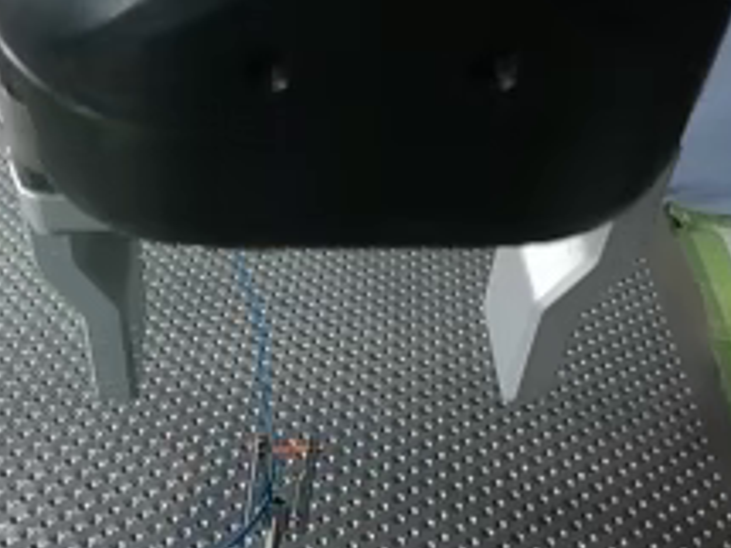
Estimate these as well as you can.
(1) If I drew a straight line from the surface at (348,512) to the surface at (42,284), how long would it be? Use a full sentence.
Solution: The distance separating the surface at (348,512) and the surface at (42,284) is roughly 0.354 meters.
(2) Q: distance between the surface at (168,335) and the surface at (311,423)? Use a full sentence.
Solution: A string stretched from the surface at (168,335) to the surface at (311,423) would measure 0.152 meters.
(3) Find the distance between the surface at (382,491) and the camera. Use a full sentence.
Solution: The surface at (382,491) has a depth from the camera of 0.721 meters.
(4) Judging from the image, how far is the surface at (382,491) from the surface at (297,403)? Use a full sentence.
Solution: The Euclidean distance from the surface at (382,491) to the surface at (297,403) measures 0.107 meters.
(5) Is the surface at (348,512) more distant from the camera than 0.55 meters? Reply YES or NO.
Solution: YES
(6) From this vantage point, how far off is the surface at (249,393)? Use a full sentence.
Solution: By my estimate, the surface at (249,393) is 0.790 meters from the camera.
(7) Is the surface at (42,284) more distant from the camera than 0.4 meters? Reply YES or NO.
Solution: YES
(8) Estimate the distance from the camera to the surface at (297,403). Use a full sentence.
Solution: By my estimate, the surface at (297,403) is 0.788 meters from the camera.
